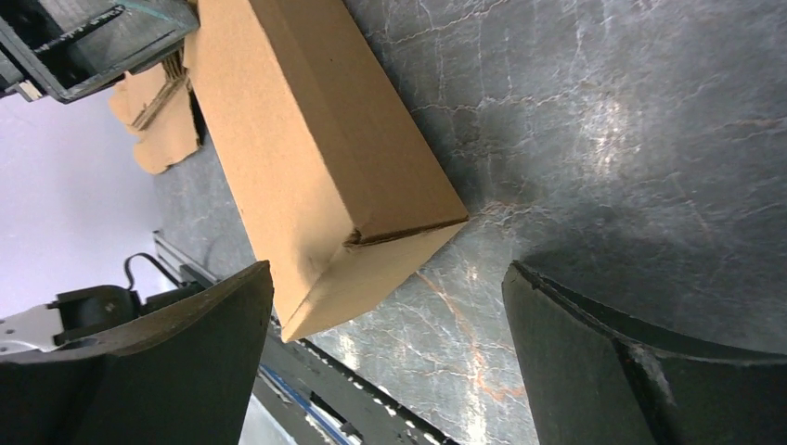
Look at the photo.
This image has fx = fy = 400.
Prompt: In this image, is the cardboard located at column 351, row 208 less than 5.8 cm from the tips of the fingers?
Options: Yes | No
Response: Yes

